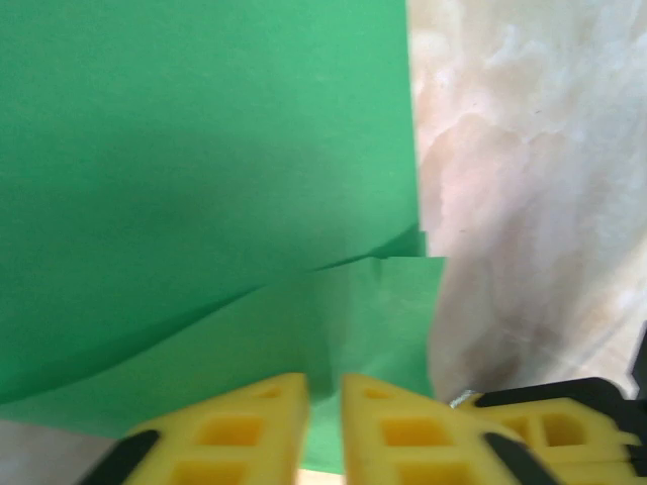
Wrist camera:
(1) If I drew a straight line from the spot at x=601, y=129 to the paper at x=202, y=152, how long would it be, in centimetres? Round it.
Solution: 14 cm
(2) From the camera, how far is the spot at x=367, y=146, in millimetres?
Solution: 84 mm
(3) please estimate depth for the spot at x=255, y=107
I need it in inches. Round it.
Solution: 3 in
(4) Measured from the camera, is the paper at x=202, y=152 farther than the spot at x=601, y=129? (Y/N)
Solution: N
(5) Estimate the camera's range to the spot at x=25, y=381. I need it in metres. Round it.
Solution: 0.06 m
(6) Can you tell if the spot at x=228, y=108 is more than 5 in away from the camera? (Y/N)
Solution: N
